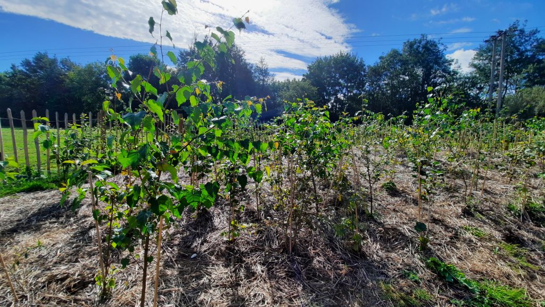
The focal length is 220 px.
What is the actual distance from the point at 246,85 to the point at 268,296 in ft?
90.8

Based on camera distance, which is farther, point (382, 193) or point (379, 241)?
point (382, 193)

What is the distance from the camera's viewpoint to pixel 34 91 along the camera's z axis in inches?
959

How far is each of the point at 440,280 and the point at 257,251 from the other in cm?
176

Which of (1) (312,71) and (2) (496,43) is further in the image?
(1) (312,71)

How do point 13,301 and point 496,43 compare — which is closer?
point 13,301

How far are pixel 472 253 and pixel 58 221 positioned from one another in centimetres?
491

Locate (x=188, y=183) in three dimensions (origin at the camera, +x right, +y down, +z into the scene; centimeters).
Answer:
(-157, 55, 409)

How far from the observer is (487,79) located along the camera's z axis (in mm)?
24281

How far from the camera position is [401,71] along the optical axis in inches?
1052

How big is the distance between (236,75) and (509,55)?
3175cm

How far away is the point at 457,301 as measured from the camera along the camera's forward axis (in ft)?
5.87

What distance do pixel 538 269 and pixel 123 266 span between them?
3.67 meters

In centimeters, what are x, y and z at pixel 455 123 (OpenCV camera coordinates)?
(417, -69, 498)

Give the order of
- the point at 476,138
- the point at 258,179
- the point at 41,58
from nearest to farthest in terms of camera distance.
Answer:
the point at 258,179
the point at 476,138
the point at 41,58

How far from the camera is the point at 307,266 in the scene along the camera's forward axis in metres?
2.17

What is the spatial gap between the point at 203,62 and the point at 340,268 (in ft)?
7.11

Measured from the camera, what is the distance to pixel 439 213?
3152 mm

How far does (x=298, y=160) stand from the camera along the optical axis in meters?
2.64

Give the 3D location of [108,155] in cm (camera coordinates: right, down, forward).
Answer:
(-104, 1, 139)

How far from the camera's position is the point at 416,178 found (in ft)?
14.1

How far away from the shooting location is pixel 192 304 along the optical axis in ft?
5.68

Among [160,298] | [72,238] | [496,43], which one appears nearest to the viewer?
[160,298]
